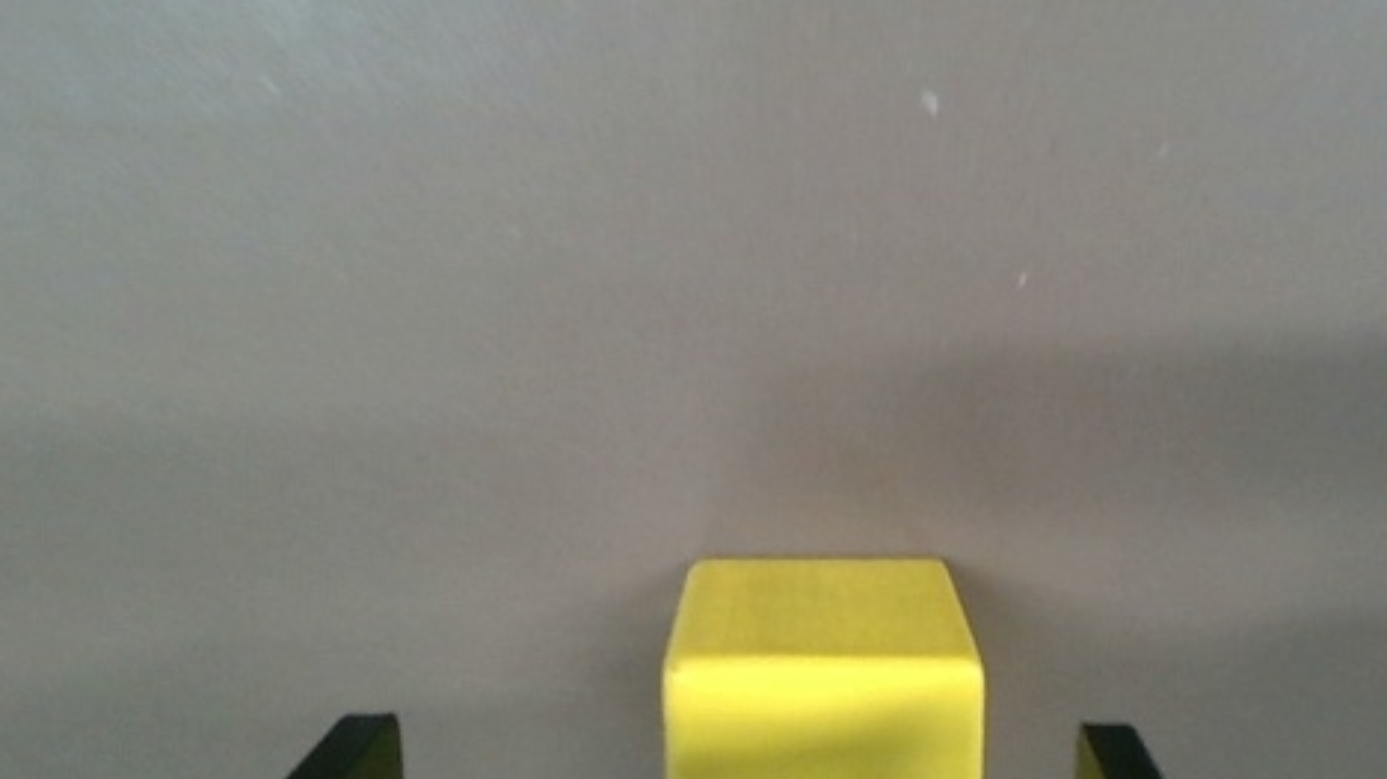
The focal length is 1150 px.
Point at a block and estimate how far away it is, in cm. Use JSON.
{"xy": [822, 673], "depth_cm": 17.9}
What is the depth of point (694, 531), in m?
0.221
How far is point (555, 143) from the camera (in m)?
0.210
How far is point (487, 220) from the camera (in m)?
0.213
